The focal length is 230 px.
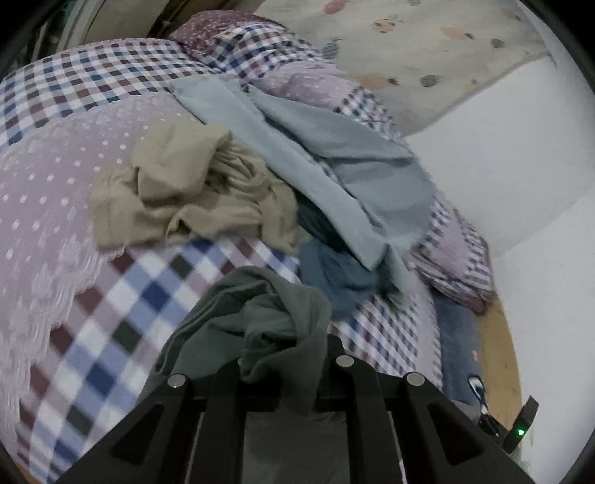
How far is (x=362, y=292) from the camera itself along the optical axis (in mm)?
389

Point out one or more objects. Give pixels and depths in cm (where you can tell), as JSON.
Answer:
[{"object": "wide pale blue-grey garment", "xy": [335, 164], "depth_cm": 64.3}, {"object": "crumpled beige garment", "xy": [186, 194], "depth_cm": 23.2}, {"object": "white wall", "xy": [502, 156]}, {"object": "dark blue garment", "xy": [335, 276], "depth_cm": 36.7}, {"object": "checked bedspread", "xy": [112, 317], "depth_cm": 14.4}]

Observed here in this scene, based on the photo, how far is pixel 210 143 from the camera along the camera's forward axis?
24.5 cm

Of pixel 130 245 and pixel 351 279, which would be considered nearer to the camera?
pixel 130 245

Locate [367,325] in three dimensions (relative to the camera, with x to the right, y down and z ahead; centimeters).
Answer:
(15.5, 14.0, 44.1)

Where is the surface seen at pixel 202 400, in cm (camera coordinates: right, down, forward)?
(-3.2, 4.9, 6.3)

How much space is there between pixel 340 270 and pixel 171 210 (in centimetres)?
26.6

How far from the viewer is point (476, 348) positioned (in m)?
0.79

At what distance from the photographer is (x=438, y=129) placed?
86.5 centimetres

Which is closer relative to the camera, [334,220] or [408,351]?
[334,220]

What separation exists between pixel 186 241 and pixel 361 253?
0.972 feet

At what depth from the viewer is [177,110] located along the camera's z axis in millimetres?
320

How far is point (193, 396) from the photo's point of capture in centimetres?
6.4

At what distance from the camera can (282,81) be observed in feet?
1.72

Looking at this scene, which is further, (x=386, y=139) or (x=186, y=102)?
(x=386, y=139)

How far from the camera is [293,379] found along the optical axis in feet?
0.24

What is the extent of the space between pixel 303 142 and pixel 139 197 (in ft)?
1.65

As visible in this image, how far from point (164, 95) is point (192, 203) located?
0.29 metres
